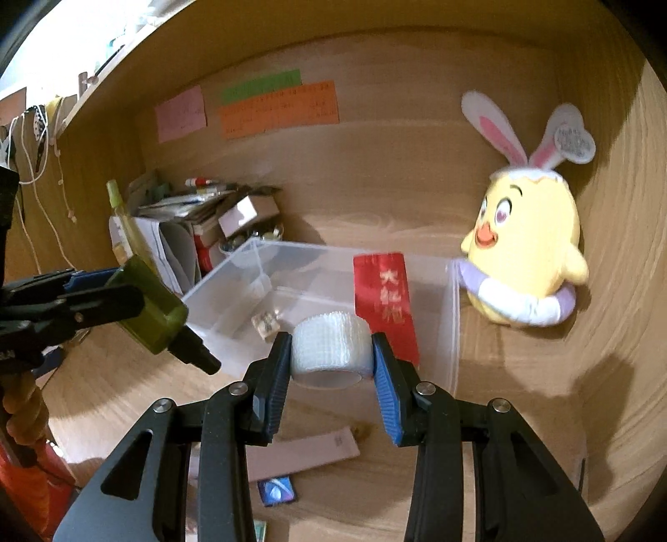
The 3D distance between the surface at column 214, row 272 and the tape roll located at column 330, row 348 comes to 8.7 inches.
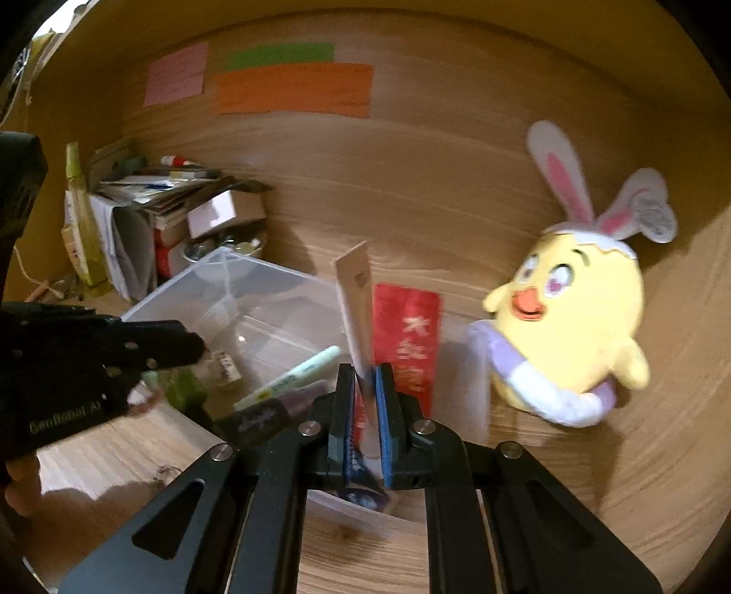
The 3D distance between the surface at column 501, row 368 and the surface at column 173, row 280 comes to 10.7 inches.
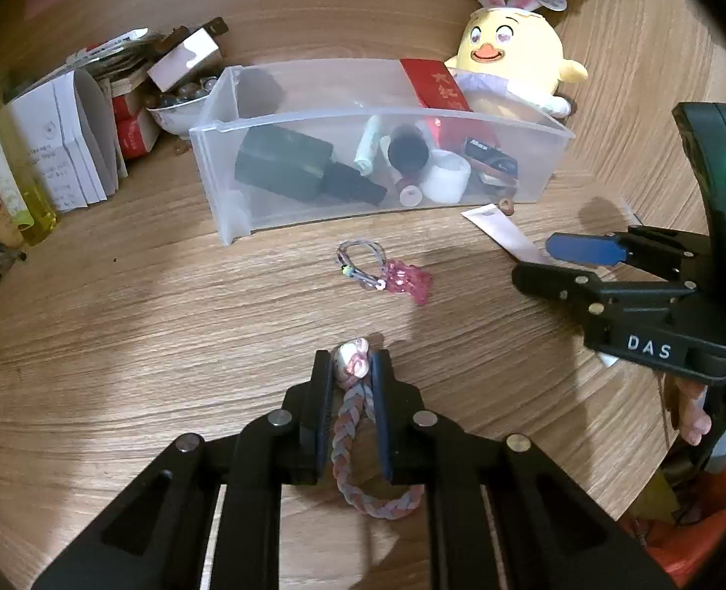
The 3D distance between the bowl located at column 176, row 107 and the yellow chick plush located at column 513, row 57 comes to 14.2 inches.
